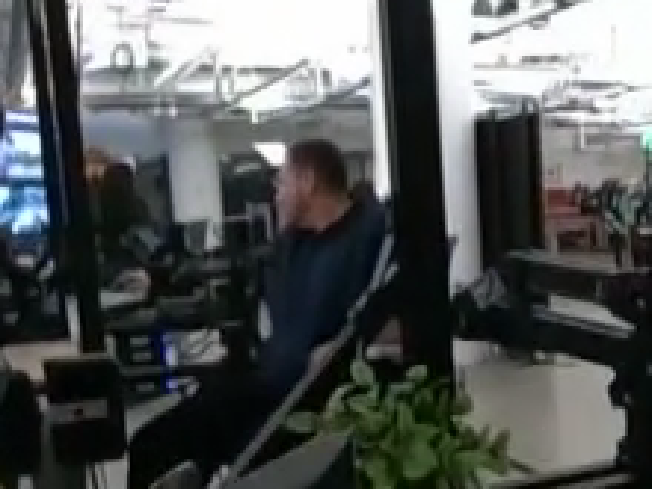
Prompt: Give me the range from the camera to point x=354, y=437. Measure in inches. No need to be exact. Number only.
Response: 29

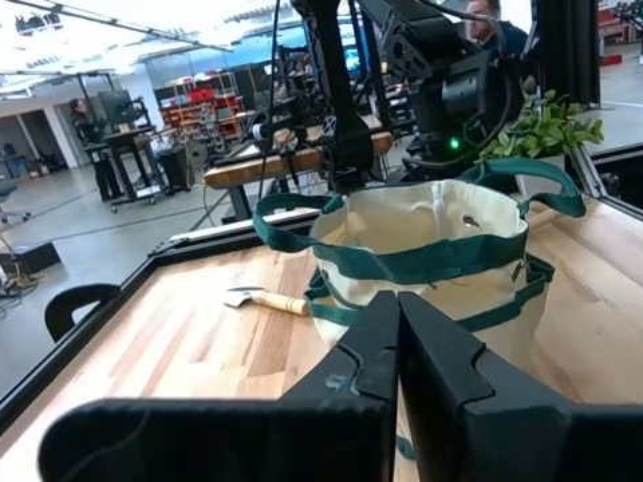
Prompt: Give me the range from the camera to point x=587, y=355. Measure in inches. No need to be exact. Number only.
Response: 14

